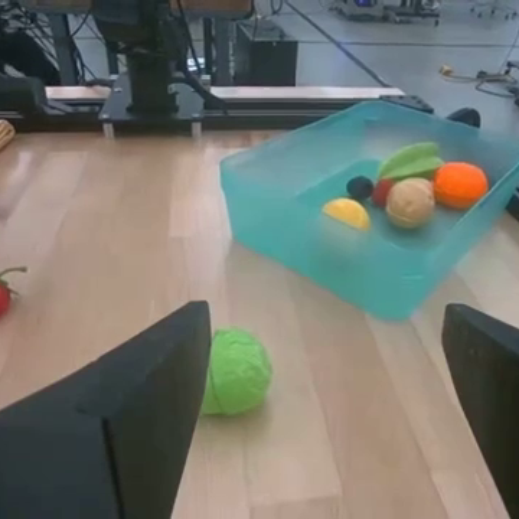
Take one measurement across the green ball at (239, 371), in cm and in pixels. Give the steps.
Physical span: about 4.5 cm
Opposite edges: (233, 414), (246, 331)
Span in pixels = sqrt((246 - 233)^2 + (414 - 331)^2) = 84 px
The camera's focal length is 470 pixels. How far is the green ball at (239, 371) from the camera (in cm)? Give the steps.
Depth = focal length * physical span / span in pixels = 470 * 4.5 / 84 = 25.2 cm
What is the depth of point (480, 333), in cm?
8.9
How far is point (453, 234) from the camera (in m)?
0.332
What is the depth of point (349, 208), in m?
0.377
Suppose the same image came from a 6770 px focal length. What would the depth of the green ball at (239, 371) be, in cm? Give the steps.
Depth = focal length * physical span / span in pixels = 6770 * 4.5 / 84 = 362.7 cm
